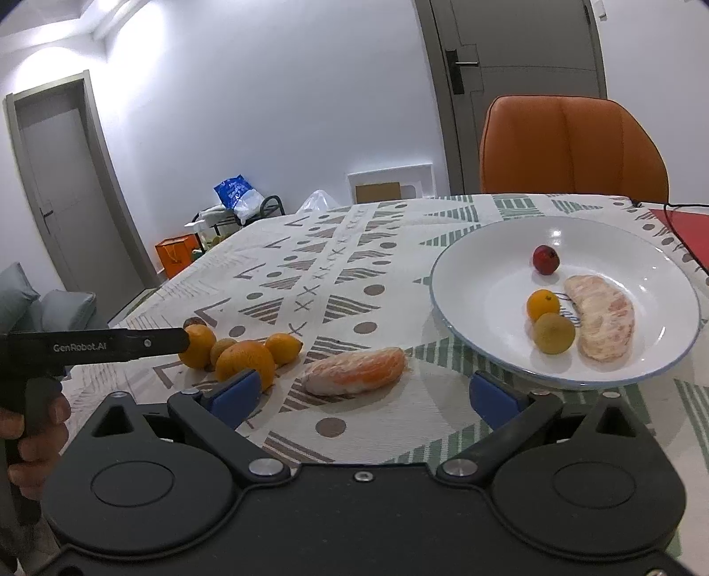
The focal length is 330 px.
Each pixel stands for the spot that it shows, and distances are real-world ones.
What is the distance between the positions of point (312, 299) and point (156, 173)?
2.49 meters

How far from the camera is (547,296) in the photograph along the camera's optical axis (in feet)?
0.65

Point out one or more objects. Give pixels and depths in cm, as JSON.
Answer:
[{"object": "peeled pomelo segment", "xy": [356, 371], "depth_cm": 19.6}, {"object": "yellow fruit", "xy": [553, 333], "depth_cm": 17.5}, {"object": "white plate", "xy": [452, 284], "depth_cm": 23.6}, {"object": "red fruit", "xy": [546, 260], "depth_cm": 24.7}]

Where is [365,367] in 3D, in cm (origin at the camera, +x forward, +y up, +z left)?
(19.7, -4.5, -0.1)

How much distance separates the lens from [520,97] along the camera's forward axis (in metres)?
0.59

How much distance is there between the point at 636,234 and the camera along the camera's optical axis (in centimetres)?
28.0

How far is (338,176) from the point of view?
1.74 m

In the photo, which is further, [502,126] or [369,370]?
[502,126]

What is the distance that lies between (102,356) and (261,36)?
193.4 cm

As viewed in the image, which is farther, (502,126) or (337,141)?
(337,141)

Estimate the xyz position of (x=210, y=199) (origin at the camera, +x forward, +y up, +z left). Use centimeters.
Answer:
(204.7, 64.3, 105.7)

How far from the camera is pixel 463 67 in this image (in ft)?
4.08

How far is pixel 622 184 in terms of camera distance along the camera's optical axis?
0.55m

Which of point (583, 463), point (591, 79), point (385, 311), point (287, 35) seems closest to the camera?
point (583, 463)

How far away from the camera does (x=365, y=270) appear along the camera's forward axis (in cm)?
32.4

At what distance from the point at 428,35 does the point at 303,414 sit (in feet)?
5.47

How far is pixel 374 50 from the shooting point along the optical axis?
1305mm

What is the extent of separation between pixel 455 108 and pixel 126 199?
96.91 inches
